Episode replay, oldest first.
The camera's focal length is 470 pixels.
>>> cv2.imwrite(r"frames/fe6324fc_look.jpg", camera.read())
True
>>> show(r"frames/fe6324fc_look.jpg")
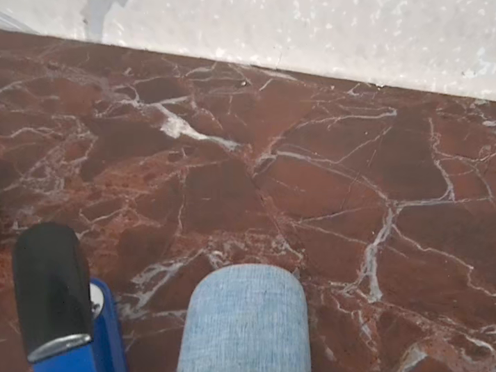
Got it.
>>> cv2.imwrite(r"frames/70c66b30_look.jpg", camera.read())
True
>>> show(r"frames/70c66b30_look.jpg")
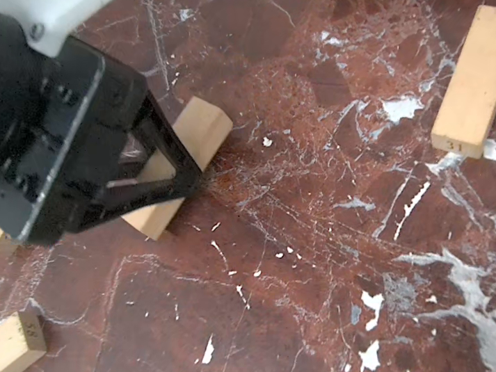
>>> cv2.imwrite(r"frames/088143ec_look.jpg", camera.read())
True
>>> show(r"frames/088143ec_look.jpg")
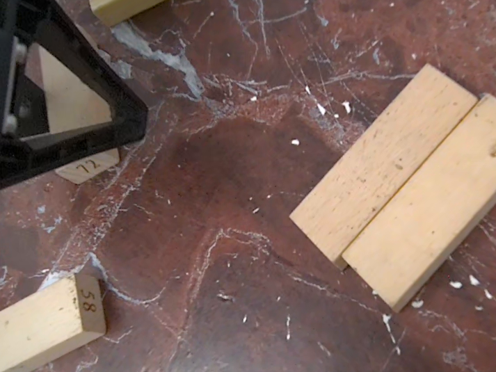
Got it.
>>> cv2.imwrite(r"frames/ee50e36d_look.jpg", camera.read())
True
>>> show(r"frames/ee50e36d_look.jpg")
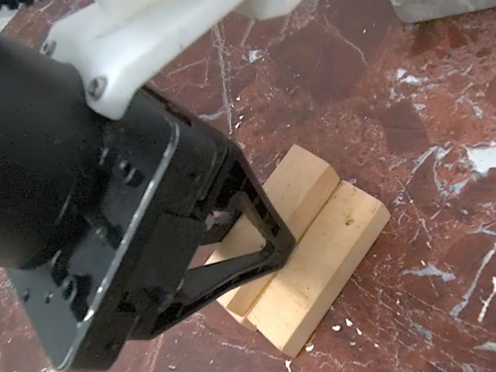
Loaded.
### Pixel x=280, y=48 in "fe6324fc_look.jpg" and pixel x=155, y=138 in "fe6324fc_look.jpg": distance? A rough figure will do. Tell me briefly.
I get 17 cm.

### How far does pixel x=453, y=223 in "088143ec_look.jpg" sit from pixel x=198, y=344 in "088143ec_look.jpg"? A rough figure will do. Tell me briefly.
approx 11 cm

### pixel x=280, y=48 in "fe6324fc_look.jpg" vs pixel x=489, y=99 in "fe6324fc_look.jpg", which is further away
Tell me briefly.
The farther one is pixel x=280, y=48 in "fe6324fc_look.jpg".

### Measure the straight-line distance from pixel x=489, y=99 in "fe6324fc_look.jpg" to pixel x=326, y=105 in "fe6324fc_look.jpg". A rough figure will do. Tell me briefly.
I'd say 15 cm.

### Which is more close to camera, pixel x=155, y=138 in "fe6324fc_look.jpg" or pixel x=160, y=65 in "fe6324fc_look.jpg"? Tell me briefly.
Looks like pixel x=155, y=138 in "fe6324fc_look.jpg".

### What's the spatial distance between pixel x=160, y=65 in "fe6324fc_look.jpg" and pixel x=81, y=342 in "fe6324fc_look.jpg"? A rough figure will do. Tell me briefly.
Roughly 30 cm in a straight line.

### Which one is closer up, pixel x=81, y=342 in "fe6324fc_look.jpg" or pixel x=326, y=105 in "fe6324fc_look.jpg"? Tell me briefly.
Going with pixel x=81, y=342 in "fe6324fc_look.jpg".

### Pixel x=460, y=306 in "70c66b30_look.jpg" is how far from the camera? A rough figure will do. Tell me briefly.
Looks like 20 cm.

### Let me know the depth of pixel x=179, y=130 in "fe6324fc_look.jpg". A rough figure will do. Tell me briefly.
Estimated at 39 cm.

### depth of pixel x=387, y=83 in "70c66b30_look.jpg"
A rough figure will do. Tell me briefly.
26 cm.

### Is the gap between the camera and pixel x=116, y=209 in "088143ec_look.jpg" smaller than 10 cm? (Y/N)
N

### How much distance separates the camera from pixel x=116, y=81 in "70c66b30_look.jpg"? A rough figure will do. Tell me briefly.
Close to 17 cm.

